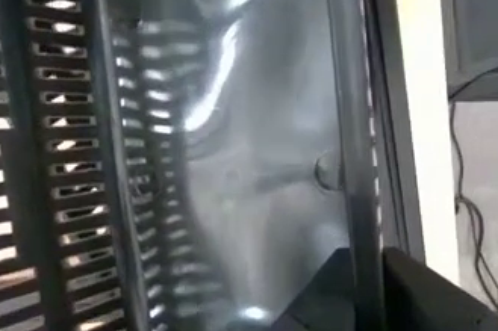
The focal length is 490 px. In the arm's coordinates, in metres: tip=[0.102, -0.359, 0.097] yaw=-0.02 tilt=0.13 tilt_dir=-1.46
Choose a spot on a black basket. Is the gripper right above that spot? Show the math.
Black basket: at (356, 183)
Going straight down, the gripper lands at: (364, 281)
Gap right in the image ≈ -0.005 m
Gap up in the image ≈ 0.030 m
Image right, in the arm's axes = (cos(yaw), sin(yaw)) = (cos(-0.02), sin(-0.02)) = (1.000, -0.020)
Image up, in the arm's axes = (-sin(yaw), cos(yaw)) = (0.020, 1.000)
Move = gap right × image right + gap up × image up = -0.005 × (1.000, -0.020) + 0.030 × (0.020, 1.000) = (-0.004, 0.030) m
Goal = tip + move = (0.102, -0.359) + (-0.004, 0.030) = (0.098, -0.329) m
Length of the move = √((-0.004)² + 0.030²) = 0.030 m
Lined up (within 0.02 m)? 0.030 ≥ 0.02, so no
